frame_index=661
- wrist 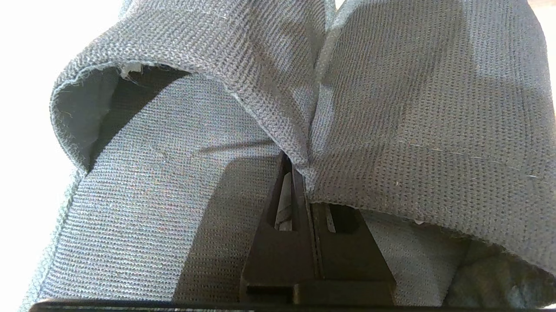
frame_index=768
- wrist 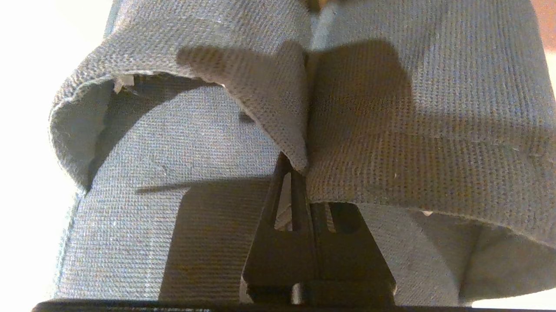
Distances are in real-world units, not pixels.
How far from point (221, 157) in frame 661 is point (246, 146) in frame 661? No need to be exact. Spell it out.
Fourteen millimetres.

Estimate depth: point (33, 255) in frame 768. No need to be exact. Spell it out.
Two hundred nineteen millimetres.

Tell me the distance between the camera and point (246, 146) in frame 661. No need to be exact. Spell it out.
One hundred fifty-three millimetres.

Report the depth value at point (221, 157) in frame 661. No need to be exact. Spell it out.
One hundred fifty-two millimetres.

